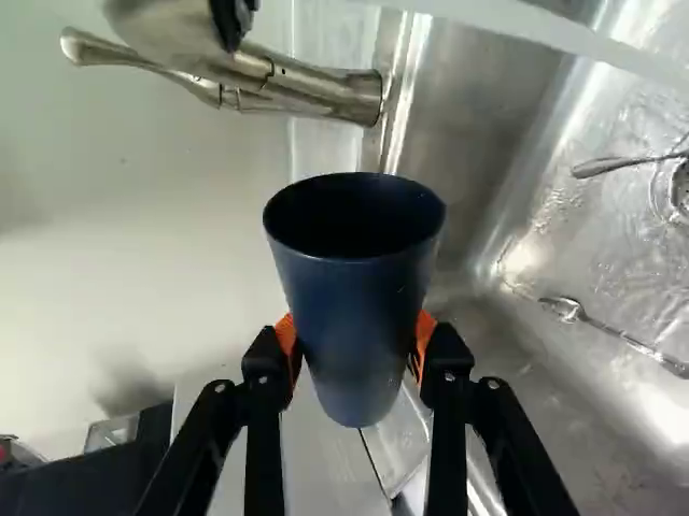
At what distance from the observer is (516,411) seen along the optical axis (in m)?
0.108

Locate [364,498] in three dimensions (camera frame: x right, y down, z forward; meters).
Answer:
(0.015, 0.344, 0.383)

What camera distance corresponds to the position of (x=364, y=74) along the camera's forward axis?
0.262m

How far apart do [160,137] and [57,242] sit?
0.211 metres

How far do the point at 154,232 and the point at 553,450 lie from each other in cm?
57.9

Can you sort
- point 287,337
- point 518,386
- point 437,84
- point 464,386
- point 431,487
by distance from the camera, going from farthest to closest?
point 518,386 → point 437,84 → point 287,337 → point 464,386 → point 431,487

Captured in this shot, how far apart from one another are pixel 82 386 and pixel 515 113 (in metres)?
0.863

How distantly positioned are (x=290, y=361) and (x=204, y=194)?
351mm

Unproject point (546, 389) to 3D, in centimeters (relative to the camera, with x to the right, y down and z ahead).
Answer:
(23.9, 15.0, 31.8)

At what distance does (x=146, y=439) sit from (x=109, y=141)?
47.3 centimetres

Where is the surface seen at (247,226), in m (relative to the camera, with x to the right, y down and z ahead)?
(-0.183, -0.073, 0.440)

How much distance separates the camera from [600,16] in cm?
24.6

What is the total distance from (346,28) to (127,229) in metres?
0.403

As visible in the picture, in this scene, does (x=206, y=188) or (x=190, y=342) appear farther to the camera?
(x=190, y=342)

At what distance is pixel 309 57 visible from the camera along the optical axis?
1.034 ft

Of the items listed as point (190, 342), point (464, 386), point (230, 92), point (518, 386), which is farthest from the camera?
point (190, 342)

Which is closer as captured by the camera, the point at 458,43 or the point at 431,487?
the point at 431,487

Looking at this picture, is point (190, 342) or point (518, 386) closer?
point (518, 386)

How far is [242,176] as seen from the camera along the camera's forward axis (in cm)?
39.2

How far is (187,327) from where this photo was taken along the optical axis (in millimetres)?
517

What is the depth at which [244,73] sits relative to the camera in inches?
7.03

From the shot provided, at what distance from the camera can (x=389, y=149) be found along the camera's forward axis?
0.302 meters

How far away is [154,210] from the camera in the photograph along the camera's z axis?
0.372 meters
